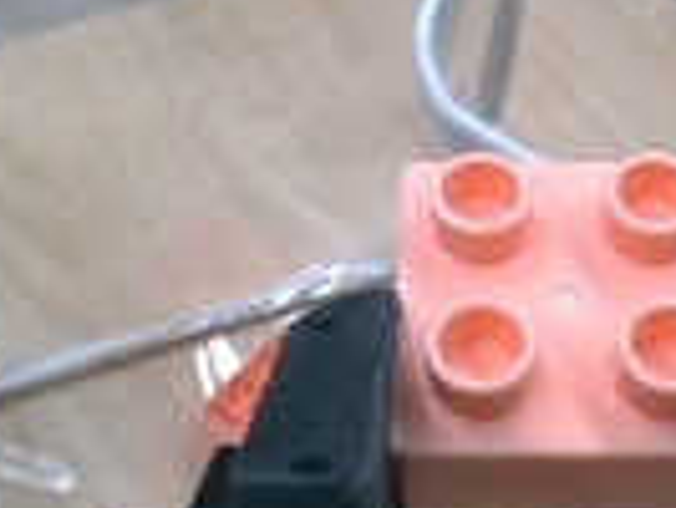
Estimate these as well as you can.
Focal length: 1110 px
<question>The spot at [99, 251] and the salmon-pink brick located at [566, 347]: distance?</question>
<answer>34.9 centimetres</answer>
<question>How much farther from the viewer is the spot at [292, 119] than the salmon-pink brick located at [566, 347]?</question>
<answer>39.0 centimetres</answer>
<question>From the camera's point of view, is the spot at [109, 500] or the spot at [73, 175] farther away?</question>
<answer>the spot at [73, 175]</answer>
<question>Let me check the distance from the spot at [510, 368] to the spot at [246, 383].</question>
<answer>26.9 centimetres</answer>
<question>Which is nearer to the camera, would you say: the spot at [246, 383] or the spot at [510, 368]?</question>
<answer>the spot at [510, 368]</answer>
